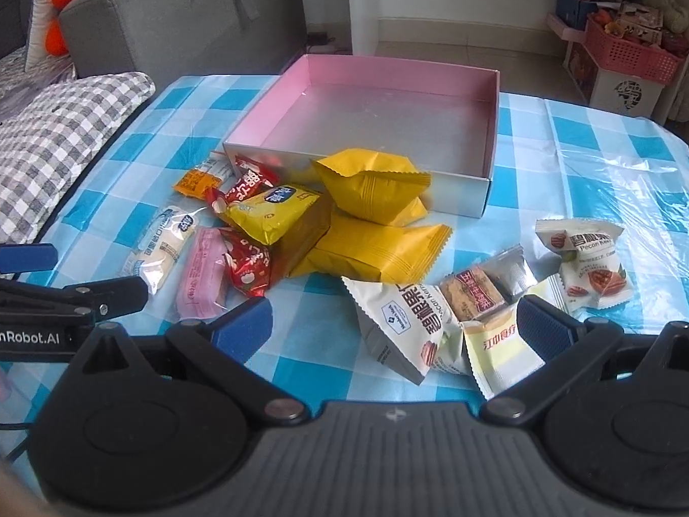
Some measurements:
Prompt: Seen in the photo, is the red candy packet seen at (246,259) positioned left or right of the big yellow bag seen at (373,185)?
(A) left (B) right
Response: (A)

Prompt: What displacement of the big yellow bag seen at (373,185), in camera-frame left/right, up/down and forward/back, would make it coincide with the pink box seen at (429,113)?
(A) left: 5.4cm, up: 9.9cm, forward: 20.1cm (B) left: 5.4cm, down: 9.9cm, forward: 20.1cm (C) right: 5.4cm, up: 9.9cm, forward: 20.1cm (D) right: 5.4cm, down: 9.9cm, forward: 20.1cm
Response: (C)

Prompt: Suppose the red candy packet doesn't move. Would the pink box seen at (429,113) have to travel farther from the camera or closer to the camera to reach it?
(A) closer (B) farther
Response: (A)

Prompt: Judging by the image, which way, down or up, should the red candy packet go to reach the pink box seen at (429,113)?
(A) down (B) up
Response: (B)

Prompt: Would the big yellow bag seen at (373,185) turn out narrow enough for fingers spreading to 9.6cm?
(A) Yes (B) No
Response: (A)

